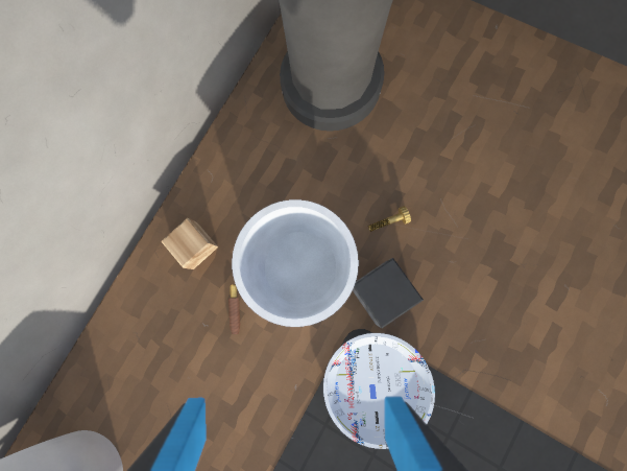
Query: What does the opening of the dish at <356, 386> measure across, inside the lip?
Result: About 0.078m.
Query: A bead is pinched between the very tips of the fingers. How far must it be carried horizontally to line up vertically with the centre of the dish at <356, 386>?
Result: About 0.059m.
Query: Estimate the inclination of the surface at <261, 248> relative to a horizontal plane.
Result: About 81°.
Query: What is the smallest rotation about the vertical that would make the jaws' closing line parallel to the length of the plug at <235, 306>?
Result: About 87°.
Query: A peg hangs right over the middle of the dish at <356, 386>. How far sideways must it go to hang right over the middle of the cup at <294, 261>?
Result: About 0.110m.
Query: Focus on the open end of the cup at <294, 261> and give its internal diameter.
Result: About 0.073m.
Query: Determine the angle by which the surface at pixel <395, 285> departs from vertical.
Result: About 90°.
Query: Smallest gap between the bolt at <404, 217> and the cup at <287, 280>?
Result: About 0.030m.
